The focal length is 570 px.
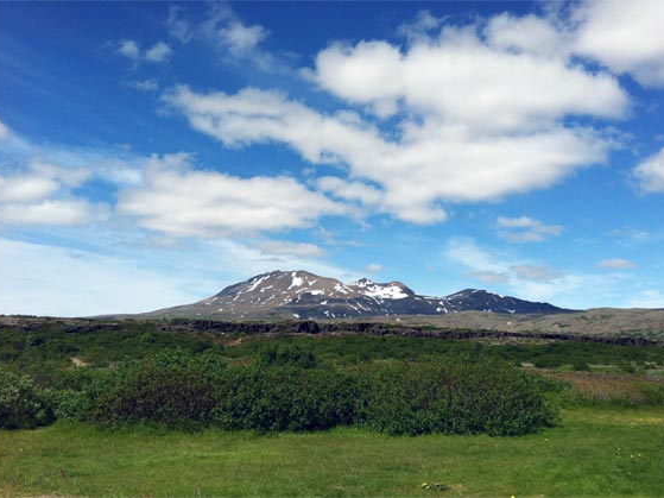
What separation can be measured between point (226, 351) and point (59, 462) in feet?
133

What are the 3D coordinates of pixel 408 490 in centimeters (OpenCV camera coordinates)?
(174, 552, 1298)

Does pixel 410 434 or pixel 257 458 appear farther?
pixel 410 434

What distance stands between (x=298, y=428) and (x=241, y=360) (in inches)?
719

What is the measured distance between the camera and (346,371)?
26271mm

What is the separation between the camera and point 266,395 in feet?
71.0

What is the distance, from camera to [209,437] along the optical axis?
67.3ft

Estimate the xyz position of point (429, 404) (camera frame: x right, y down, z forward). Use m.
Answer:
(3.76, 6.01, 21.86)

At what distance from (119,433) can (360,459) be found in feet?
31.1

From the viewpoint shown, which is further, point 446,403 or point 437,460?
point 446,403

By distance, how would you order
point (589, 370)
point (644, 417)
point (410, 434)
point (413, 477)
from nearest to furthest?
point (413, 477) < point (410, 434) < point (644, 417) < point (589, 370)

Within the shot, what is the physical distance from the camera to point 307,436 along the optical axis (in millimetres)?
20920

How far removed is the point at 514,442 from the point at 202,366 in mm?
12599

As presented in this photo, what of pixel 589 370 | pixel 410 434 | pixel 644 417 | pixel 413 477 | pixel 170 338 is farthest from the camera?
pixel 170 338

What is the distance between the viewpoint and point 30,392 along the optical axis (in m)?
22.1

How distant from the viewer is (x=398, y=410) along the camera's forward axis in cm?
2172

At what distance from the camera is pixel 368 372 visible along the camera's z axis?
2530cm

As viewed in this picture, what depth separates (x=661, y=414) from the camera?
2729 centimetres

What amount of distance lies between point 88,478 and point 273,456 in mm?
5215

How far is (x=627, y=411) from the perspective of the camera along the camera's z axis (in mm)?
27769

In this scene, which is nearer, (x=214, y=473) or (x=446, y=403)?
(x=214, y=473)

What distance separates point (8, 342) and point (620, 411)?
52.7 meters

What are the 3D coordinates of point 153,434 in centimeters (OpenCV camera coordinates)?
(-641, 668, 2058)
